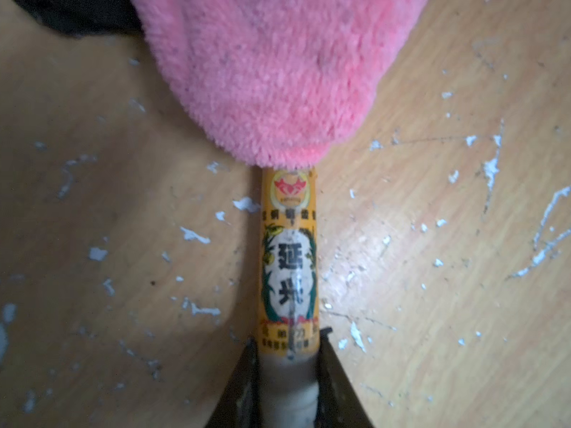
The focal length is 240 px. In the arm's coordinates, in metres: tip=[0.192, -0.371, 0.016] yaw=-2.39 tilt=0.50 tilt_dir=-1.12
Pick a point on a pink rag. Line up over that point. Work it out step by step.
Pink rag: pixel (272, 70)
Going straight down, the gripper lands at: (284, 352)
Offset right in the image ≈ -0.006 m
Offset up in the image ≈ 0.092 m
Image right, in the arm's axes = (cos(yaw), sin(yaw)) = (cos(-2.39), sin(-2.39)) = (-0.731, -0.683)
Image up, in the arm's axes = (-sin(yaw), cos(yaw)) = (0.683, -0.731)
Move = offset right × image right + offset up × image up = -0.006 × (-0.731, -0.683) + 0.092 × (0.683, -0.731) = (0.067, -0.063) m
Target = tip + move = (0.192, -0.371) + (0.067, -0.063) = (0.259, -0.434) m
Length of the move = √(0.067² + (-0.063)²) = 0.092 m
Already lined up (within 0.02 m)? 0.092 ≥ 0.02, so no
